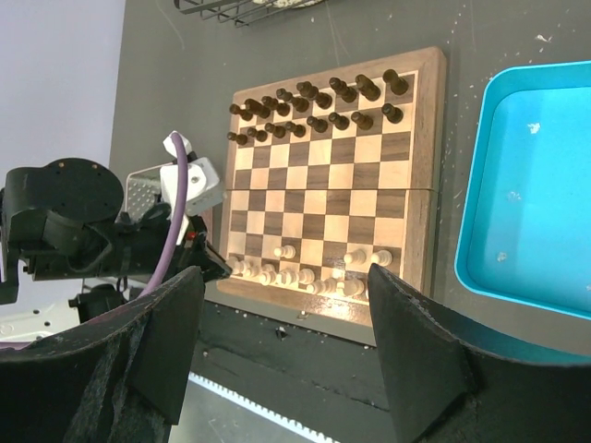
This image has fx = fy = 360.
To align with the gripper, the blue tray seen at <524, 245> must be shifted in the image frame to the left.
Left/right direction to push the board seen at <335, 193> to the blue tray seen at <524, 245>: right.
